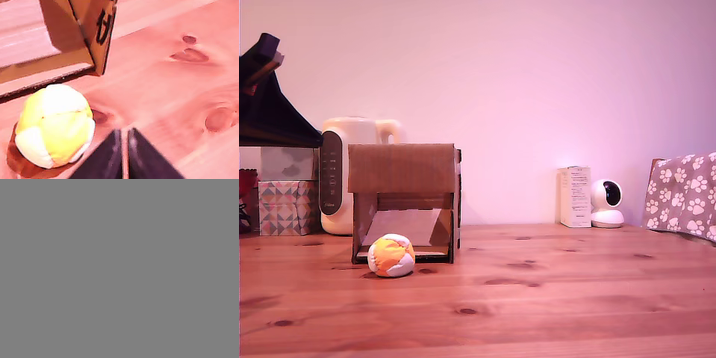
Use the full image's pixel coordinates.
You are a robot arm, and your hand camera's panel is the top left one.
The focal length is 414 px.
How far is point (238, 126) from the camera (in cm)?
35.3
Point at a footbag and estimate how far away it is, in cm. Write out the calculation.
Location: (55, 124)
Opposite edges: (40, 166), (71, 88)
Span in pixels = √((71 - 40)² + (166 - 88)²) = 84 px
Real span ≈ 5.6 cm
Distance = focal length · real span / span in pixels = 414 · 5.6 / 84 = 27.6 cm
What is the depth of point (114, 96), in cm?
35.7
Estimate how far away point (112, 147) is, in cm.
11.3
